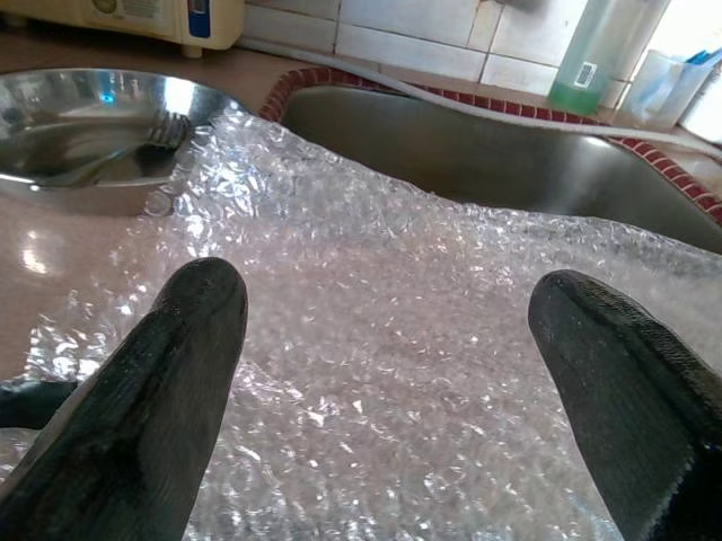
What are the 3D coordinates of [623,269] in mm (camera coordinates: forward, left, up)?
(210, -120, -1)

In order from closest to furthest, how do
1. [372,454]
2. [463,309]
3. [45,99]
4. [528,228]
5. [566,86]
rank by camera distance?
[372,454] → [463,309] → [528,228] → [45,99] → [566,86]

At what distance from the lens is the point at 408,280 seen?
18.3cm

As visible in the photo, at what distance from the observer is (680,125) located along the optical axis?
601 millimetres

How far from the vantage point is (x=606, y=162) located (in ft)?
1.739

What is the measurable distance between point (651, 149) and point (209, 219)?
0.514 meters

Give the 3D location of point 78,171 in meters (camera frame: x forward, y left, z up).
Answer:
(0.250, 0.158, 0.054)

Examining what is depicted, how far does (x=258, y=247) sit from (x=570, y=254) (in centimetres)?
14.3

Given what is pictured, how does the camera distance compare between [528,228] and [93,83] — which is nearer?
[528,228]

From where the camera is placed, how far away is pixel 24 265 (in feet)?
0.642

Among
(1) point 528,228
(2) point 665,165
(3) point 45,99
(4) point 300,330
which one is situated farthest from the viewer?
(2) point 665,165

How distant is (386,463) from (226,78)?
39.8 centimetres

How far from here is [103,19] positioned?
1.284 feet

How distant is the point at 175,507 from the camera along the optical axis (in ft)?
0.220

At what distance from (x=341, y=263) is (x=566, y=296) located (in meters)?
0.107

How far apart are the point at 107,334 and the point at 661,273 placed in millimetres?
232

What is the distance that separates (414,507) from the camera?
125 mm

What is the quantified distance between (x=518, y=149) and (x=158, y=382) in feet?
1.800

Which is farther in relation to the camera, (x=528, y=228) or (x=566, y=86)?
(x=566, y=86)

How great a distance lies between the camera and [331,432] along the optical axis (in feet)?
0.440

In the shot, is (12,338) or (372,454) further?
(12,338)

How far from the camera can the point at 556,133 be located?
53.0 centimetres

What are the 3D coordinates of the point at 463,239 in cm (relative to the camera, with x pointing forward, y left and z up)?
(20.8, -4.5, 1.3)
